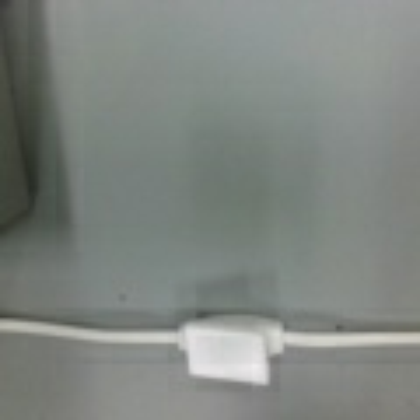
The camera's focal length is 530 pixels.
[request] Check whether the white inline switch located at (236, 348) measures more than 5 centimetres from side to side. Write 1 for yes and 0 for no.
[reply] 0
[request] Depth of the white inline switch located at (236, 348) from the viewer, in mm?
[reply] 280 millimetres, roughly.
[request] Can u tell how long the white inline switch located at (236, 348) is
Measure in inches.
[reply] Maybe 2.0 inches.
